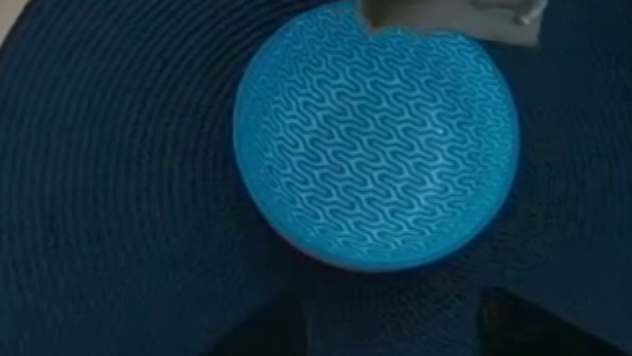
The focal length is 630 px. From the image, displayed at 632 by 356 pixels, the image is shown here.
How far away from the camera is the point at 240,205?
12.09 inches

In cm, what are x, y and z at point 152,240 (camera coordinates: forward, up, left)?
(29.9, -3.0, 7.7)

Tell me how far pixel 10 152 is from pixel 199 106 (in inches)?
3.62

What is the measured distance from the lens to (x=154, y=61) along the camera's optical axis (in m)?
0.327

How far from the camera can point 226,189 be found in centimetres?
30.9

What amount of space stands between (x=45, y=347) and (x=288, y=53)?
0.553ft

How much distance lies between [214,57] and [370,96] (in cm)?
9.9

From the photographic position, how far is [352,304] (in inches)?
11.61

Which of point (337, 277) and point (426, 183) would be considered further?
point (337, 277)

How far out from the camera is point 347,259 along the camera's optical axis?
0.247 m

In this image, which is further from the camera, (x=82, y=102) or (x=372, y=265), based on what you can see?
(x=82, y=102)

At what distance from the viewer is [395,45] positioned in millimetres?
277

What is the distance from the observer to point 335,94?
0.886 feet

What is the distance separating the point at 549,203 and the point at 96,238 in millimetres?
223

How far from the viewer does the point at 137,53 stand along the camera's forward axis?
32.8cm

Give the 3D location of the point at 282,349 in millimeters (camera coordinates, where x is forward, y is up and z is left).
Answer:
(80, -22, 4)

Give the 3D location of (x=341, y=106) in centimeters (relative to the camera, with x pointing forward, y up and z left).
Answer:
(26.9, 3.0, -1.1)

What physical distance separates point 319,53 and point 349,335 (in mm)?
129

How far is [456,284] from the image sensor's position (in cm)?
30.0

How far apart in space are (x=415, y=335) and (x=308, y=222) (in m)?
0.085

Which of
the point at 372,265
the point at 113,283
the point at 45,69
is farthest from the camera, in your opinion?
the point at 45,69

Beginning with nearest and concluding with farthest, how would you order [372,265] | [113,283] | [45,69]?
[372,265], [113,283], [45,69]

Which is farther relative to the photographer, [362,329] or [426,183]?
[362,329]
